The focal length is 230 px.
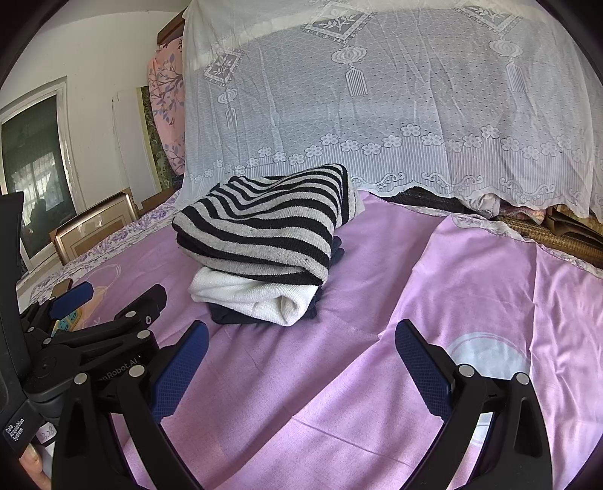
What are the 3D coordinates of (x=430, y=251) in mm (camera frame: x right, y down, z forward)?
(230, -10, 375)

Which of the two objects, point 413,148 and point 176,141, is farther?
point 176,141

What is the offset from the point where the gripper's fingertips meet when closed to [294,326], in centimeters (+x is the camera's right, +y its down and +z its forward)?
(-1.2, 5.3, 16.4)

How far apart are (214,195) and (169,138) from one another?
4.201 feet

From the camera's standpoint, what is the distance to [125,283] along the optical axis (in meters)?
0.42

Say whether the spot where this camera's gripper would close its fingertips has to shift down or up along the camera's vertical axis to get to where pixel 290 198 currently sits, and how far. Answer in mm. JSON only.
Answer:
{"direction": "up", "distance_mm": 108}

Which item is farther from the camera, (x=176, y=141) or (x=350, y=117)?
(x=176, y=141)

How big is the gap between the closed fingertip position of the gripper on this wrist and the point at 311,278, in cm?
10.2

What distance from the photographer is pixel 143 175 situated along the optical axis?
4.068ft

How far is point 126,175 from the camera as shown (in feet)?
3.74

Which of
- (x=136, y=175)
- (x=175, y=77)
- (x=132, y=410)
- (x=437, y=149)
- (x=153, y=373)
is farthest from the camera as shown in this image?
(x=136, y=175)

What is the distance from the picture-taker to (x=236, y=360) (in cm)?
25.1

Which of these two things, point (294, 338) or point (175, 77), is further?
point (175, 77)

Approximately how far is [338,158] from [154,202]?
53.25 inches

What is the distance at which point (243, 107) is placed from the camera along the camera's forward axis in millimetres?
655

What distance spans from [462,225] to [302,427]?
0.50m

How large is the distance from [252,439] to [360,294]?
24.9 centimetres

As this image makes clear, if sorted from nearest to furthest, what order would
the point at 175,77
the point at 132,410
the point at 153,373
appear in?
the point at 132,410 → the point at 153,373 → the point at 175,77

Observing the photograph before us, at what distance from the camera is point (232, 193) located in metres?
0.33

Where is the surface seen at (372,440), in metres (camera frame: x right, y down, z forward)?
(0.066, 0.176, 0.164)

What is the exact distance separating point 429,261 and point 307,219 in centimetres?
25.2

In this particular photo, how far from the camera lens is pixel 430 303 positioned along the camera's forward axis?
1.013ft

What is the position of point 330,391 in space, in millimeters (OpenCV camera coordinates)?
(29, 140, 214)

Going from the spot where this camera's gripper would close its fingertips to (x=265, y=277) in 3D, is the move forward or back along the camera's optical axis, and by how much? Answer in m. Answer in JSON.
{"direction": "forward", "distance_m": 0.116}

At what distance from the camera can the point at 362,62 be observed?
445mm

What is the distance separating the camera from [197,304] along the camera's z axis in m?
0.35

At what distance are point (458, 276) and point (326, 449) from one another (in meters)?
0.34
